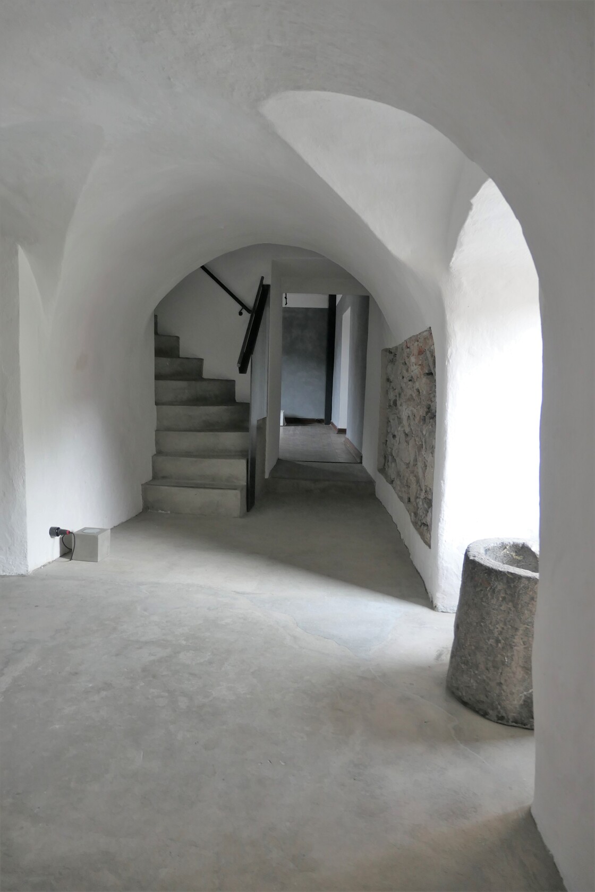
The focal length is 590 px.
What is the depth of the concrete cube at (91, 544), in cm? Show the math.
Edges: (74, 545), (110, 545)
Physical span ≈ 18.8 cm
Span in the image = 110 - 74 = 36 px
Distance = focal length · physical span / span in the image = 590 · 18.8 / 36 = 308.1 cm
